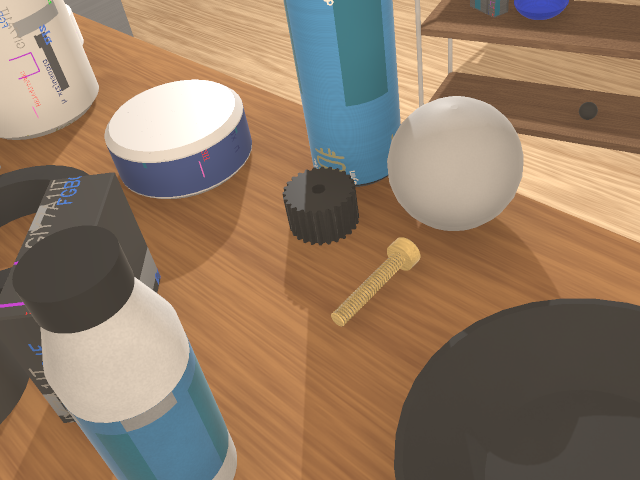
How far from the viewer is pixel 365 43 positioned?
0.32 metres

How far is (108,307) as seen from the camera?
18.2 centimetres

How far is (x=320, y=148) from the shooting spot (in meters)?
0.36

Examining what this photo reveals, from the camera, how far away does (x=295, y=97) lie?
5.813 ft

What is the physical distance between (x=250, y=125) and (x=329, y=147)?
0.328 ft

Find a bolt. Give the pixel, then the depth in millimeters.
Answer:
(398,260), 318 millimeters

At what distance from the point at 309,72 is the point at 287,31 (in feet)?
5.99

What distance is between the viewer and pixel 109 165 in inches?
16.91

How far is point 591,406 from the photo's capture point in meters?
0.26

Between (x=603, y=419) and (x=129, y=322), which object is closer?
(x=129, y=322)

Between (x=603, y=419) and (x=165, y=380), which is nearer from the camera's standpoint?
(x=165, y=380)

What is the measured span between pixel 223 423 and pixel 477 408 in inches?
3.84

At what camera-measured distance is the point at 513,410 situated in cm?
25.8

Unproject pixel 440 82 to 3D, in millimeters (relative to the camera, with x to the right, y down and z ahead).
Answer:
(314, -410, 1726)

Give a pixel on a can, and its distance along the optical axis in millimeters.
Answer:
(179, 139), 376 millimeters

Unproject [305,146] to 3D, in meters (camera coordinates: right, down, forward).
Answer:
(-0.009, -0.058, 0.414)

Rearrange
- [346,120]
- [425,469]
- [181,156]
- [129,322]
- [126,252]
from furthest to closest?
1. [181,156]
2. [346,120]
3. [126,252]
4. [425,469]
5. [129,322]

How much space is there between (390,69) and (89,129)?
236 mm

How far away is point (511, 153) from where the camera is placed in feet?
0.99
